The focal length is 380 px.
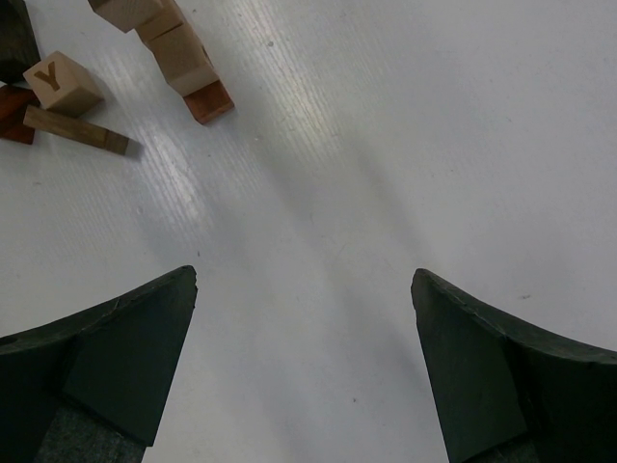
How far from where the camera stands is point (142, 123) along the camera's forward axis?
288mm

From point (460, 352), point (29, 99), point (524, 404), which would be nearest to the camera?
point (524, 404)

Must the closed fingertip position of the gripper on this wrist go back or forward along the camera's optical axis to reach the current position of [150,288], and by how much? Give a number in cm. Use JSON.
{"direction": "back", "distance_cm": 3.4}

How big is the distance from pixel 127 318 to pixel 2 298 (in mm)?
280

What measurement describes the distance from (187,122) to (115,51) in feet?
0.256

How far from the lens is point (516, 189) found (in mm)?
282

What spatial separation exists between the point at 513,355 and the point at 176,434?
298 millimetres

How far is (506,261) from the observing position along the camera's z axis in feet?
0.929

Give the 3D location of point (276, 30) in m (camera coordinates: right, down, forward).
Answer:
(-0.030, -0.150, 0.284)

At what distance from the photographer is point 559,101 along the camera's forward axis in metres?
0.280

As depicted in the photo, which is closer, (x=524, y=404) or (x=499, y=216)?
(x=524, y=404)

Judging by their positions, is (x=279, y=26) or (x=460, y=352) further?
(x=279, y=26)

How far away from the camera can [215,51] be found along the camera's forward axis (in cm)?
28.5

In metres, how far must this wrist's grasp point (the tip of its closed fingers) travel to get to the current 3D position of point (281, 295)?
0.144

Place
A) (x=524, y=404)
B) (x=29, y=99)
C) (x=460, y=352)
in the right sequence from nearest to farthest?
(x=524, y=404)
(x=460, y=352)
(x=29, y=99)

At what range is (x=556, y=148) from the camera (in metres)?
0.281

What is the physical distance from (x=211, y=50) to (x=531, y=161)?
0.255m

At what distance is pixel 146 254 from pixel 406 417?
9.25 inches

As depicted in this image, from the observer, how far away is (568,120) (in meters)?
0.280

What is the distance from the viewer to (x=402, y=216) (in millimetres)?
284

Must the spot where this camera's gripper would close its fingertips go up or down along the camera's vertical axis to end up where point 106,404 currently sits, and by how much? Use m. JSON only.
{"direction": "down", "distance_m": 0.023}

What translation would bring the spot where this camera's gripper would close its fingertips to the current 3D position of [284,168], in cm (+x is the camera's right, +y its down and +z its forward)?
(-1.8, -6.4, 13.7)

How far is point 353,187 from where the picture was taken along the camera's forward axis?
11.22 inches

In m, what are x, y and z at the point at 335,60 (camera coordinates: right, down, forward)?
(0.015, -0.127, 0.283)

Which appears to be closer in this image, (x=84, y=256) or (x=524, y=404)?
(x=524, y=404)

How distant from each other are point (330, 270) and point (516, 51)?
21.4 cm

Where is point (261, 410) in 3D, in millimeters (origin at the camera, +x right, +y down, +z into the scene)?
(-42, 139, 291)
